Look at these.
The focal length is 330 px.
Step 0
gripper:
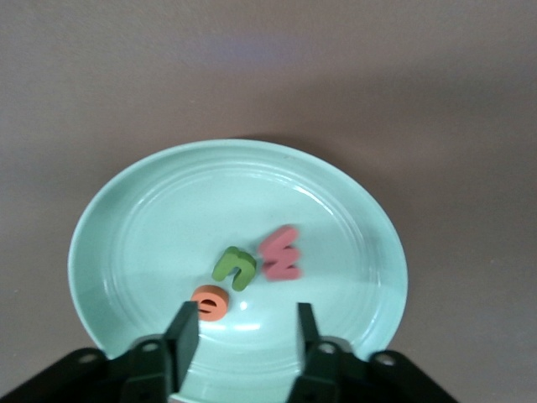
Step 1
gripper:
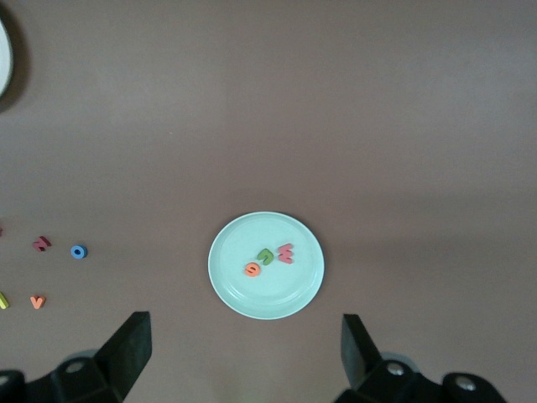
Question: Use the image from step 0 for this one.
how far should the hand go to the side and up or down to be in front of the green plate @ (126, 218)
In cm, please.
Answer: 7 cm left and 5 cm up

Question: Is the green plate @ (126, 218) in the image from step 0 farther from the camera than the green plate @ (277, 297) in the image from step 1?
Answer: No

